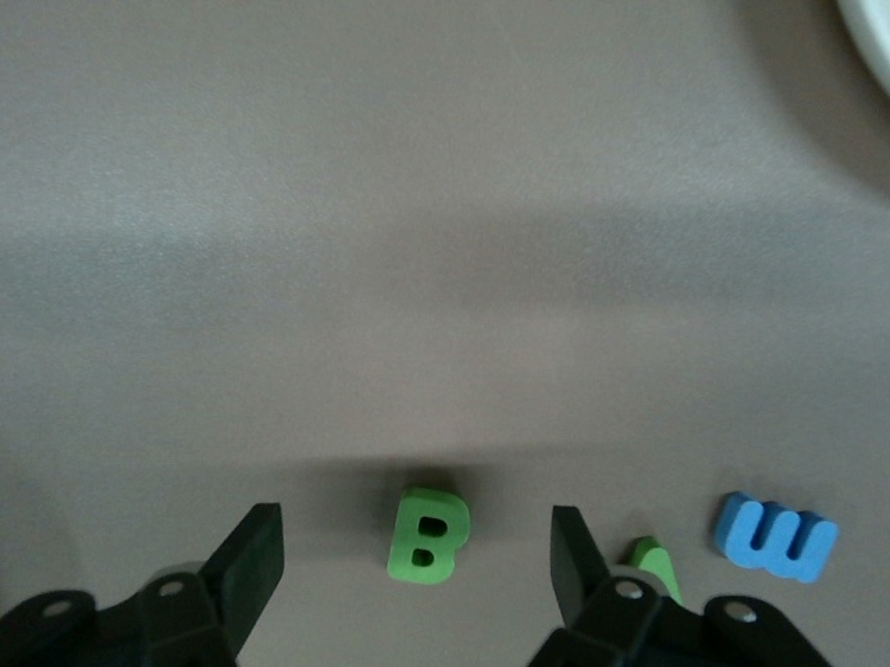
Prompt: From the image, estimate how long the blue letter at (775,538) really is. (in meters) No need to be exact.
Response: ~0.04 meters

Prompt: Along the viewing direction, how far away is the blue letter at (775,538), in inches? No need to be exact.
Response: ~7 inches

